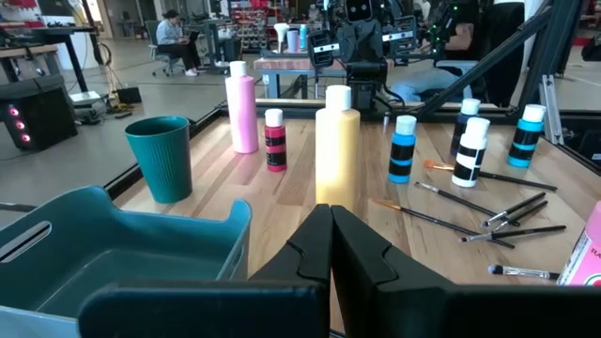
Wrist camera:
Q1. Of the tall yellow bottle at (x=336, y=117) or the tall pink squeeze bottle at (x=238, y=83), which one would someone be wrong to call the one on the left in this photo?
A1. the tall yellow bottle

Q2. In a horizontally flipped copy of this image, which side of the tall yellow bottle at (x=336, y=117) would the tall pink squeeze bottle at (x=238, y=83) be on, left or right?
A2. right

